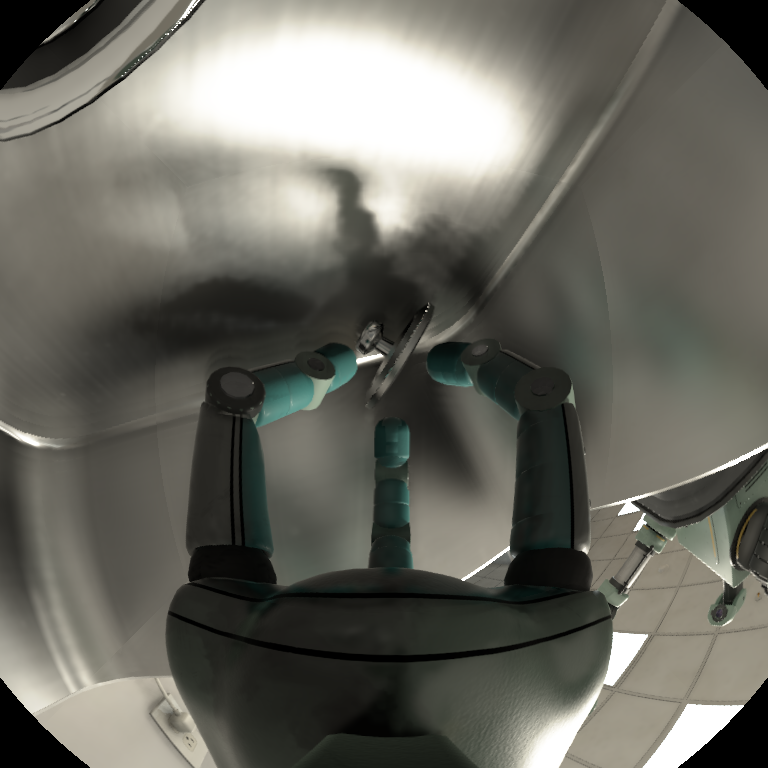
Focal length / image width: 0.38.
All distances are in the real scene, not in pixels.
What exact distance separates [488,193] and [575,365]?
0.354ft

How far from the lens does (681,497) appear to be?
0.784 feet

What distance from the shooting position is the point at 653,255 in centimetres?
8.4

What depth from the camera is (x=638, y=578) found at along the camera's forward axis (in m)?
1.83

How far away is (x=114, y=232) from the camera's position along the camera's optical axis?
0.175 feet

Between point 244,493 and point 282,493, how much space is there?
0.12 m

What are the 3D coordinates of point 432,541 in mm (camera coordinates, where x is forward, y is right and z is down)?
(169, 32, 103)

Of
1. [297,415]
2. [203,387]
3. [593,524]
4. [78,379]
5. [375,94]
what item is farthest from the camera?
[593,524]

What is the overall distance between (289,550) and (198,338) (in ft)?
0.41

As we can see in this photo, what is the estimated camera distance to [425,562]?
0.16 m

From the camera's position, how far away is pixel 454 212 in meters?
0.11

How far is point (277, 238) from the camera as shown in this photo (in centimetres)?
9.1

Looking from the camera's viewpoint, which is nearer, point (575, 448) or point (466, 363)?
point (575, 448)

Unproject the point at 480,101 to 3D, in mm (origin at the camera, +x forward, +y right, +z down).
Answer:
(62, 33, -97)

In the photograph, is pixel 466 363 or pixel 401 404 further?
pixel 401 404

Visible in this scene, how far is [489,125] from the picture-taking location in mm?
72

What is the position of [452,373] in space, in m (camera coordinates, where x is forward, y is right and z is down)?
(0.112, 0.027, -0.004)

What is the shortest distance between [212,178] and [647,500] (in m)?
0.64

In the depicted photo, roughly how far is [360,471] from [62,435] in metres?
0.21

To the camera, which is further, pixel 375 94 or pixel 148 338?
pixel 148 338

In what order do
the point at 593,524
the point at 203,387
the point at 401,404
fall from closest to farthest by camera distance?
the point at 203,387
the point at 401,404
the point at 593,524

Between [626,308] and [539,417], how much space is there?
10.4 centimetres

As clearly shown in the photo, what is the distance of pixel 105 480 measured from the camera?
0.12m
